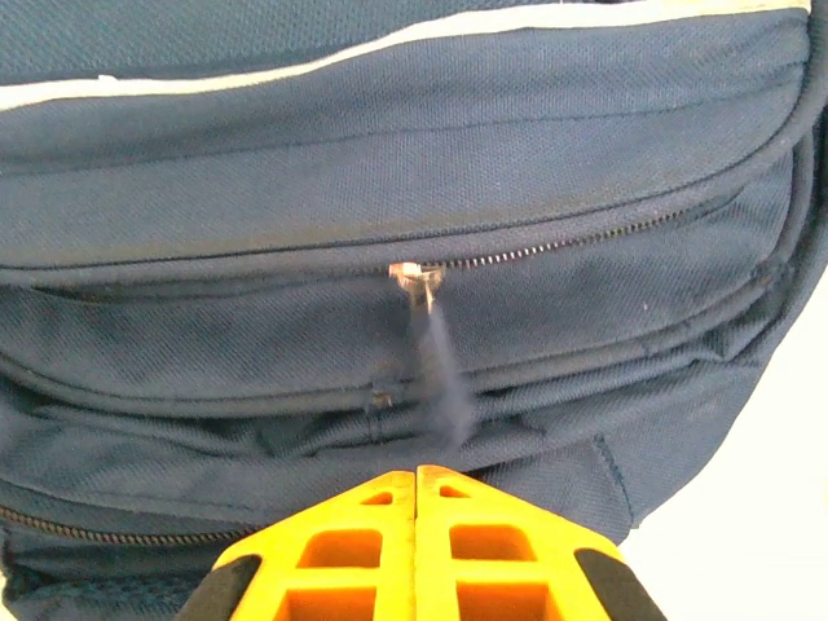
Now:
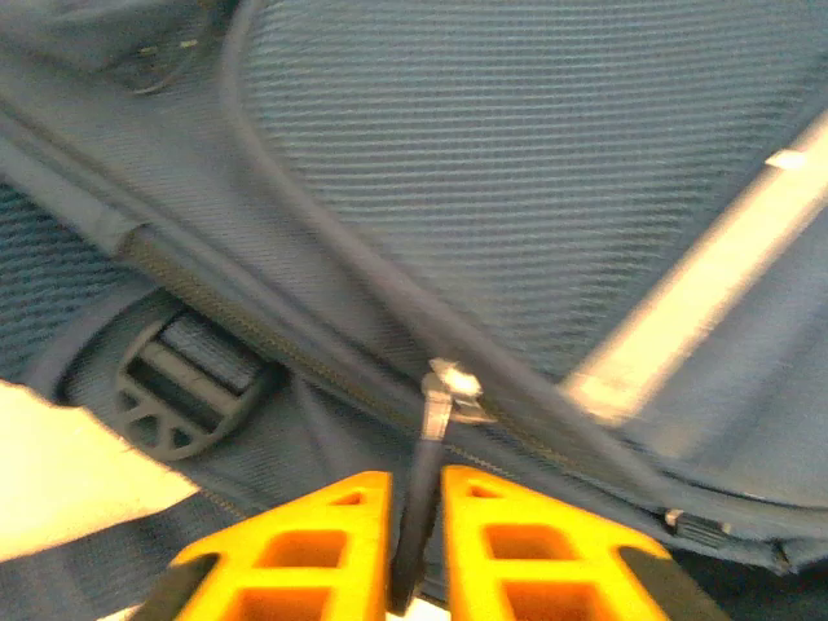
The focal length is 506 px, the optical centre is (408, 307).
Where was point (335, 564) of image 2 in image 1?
on the gripper
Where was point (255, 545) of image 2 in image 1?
on the gripper
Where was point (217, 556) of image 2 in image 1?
on the gripper
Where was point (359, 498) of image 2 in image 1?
on the gripper
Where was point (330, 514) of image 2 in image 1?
on the gripper
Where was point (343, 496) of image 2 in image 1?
on the gripper
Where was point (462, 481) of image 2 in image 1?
on the gripper
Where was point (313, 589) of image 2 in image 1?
on the gripper
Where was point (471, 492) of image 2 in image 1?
on the gripper
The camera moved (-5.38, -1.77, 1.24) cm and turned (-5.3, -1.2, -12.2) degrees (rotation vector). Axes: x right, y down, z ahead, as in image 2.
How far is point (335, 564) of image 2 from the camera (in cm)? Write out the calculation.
In image 1: it moves with the camera, so can't triangulate
Depth ≈ 7.1 cm
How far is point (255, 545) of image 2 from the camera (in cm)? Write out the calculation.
In image 1: it moves with the camera, so can't triangulate
Depth ≈ 6.7 cm
